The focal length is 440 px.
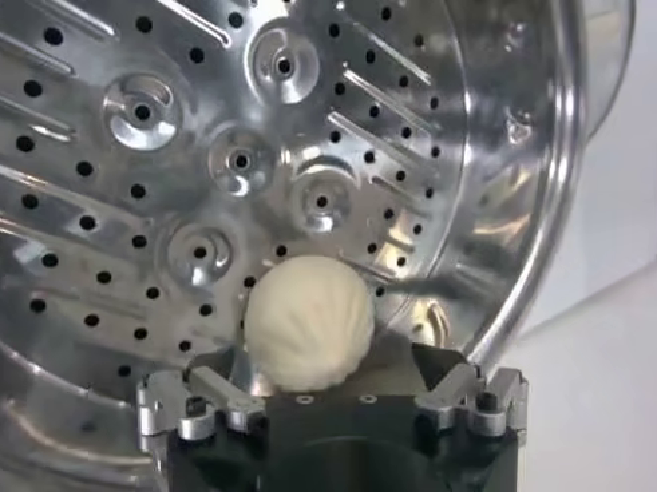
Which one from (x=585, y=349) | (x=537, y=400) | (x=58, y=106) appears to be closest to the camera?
(x=58, y=106)

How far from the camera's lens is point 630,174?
0.578 metres

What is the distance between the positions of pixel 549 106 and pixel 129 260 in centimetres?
21.4

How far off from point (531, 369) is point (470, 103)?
38.6 cm

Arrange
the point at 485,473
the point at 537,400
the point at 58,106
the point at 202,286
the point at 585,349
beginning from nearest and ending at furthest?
the point at 485,473
the point at 58,106
the point at 202,286
the point at 537,400
the point at 585,349

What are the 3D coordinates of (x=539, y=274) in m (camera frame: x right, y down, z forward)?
(0.109, 0.015, 0.232)

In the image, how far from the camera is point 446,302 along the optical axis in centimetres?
26.5

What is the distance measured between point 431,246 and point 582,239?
1.271ft

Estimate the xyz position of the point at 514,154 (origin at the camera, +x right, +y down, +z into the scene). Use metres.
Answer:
(0.100, -0.049, 0.243)

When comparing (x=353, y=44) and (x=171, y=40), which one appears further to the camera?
(x=353, y=44)

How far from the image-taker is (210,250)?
0.227m

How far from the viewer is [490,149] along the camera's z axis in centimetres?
25.8

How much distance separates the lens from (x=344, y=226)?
25.6cm

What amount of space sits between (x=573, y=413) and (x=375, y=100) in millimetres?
408

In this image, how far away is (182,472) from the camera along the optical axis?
129 mm

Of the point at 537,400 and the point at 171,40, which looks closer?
the point at 171,40

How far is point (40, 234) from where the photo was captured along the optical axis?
7.50 inches

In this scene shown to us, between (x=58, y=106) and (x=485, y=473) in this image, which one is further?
(x=58, y=106)

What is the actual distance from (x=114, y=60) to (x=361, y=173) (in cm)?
13.5

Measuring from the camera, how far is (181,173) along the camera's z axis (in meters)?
0.211

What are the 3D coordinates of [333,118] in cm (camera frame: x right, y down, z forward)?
(0.3, -6.8, 23.7)

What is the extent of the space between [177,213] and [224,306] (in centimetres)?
5.8

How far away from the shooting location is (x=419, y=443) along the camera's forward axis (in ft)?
0.464
